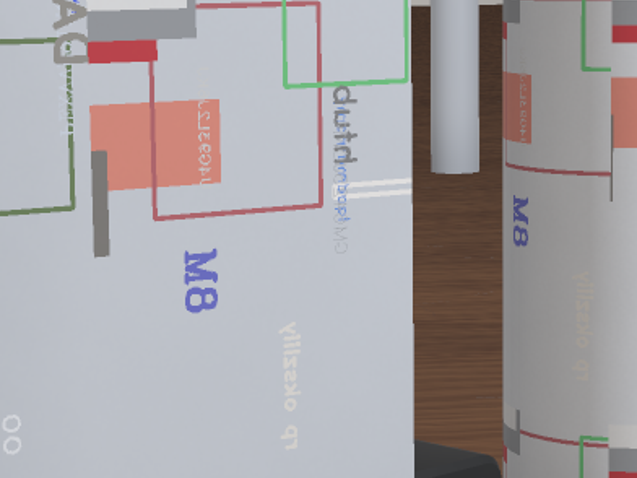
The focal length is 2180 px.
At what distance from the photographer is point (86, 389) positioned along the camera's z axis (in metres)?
0.299

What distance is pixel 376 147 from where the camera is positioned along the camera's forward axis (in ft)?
1.044

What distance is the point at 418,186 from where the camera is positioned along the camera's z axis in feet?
3.929

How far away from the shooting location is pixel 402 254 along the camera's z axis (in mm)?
322

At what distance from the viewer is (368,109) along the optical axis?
12.47 inches

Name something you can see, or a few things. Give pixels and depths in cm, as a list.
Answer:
- can [632,239]: 42.3 cm

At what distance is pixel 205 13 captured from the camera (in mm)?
302

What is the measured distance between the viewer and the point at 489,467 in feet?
1.650

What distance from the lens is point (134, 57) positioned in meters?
0.297

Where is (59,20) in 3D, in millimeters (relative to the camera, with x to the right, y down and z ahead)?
(-35, -29, 291)
